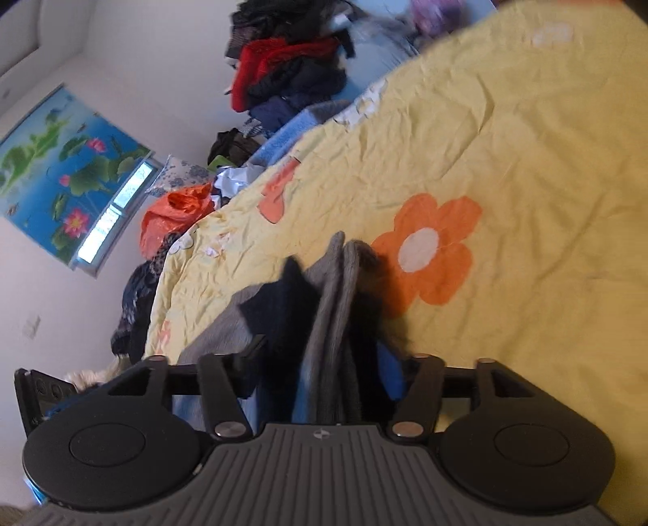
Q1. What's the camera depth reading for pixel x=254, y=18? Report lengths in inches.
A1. 47.2 inches

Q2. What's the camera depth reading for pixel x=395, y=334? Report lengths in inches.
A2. 6.4 inches

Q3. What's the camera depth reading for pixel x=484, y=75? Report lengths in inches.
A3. 8.3 inches

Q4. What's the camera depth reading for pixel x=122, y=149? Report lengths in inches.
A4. 80.3 inches

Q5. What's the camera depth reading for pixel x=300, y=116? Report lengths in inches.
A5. 26.5 inches

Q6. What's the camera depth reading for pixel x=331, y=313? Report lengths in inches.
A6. 5.3 inches

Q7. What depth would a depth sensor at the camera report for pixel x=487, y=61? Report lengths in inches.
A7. 8.5 inches

